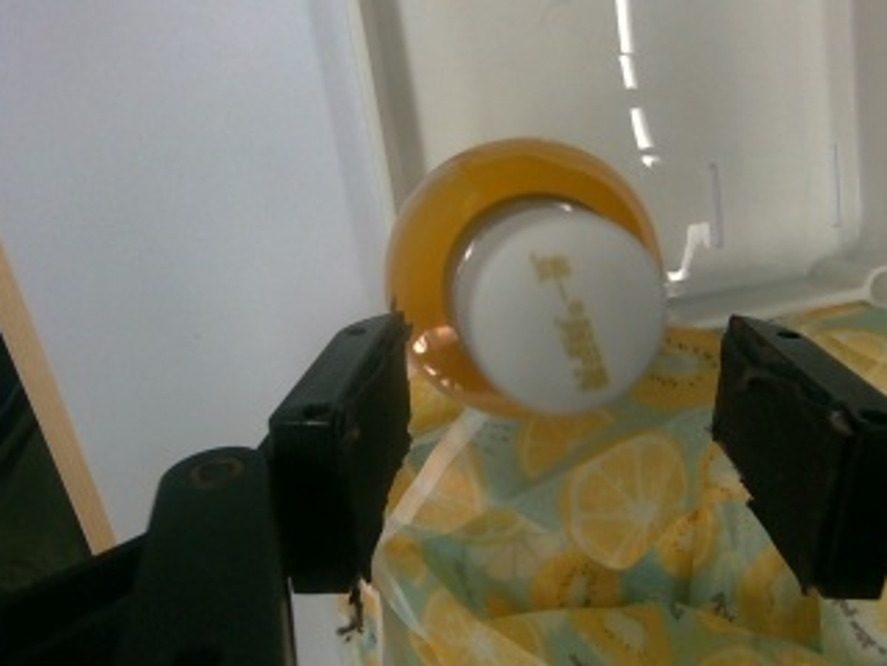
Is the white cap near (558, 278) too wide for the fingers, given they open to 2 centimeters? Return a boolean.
true
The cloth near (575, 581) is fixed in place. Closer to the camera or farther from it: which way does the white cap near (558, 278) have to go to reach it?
farther
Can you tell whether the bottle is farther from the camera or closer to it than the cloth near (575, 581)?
closer
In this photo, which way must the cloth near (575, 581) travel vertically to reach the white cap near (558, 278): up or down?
up
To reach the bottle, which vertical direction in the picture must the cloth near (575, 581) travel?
up
